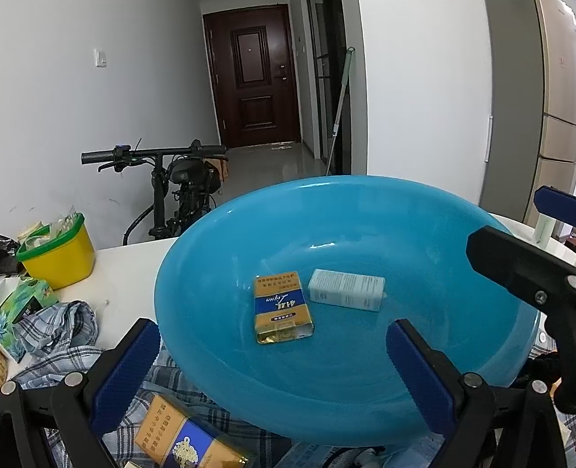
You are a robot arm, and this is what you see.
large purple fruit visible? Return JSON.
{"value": false}
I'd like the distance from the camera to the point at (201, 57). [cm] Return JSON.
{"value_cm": 285.3}
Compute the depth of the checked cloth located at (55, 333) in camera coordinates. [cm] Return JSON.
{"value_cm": 22.3}
